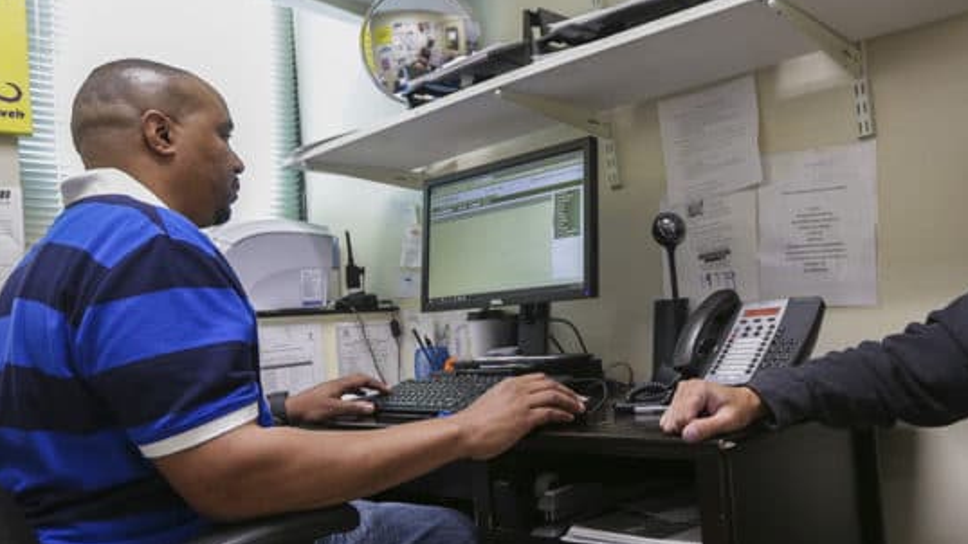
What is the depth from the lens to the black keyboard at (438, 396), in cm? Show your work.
Edges: (376, 405), (502, 376)
Physical size parallel to the image plane ≈ 24.3 cm
Size in pixels = sqrt((502 - 376)^2 + (405 - 376)^2) = 129 px
Focal length ≈ 780 px
Depth = focal length * physical size / size in pixels = 780 * 24.3 / 129 = 146.9 cm
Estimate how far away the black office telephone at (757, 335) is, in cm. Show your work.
Edges: (690, 376), (821, 324)
Physical size parallel to the image plane ≈ 24.6 cm
Size in pixels = sqrt((821 - 690)^2 + (376 - 324)^2) = 141 px
Depth = focal length * physical size / size in pixels = 780 * 24.6 / 141 = 136.1 cm
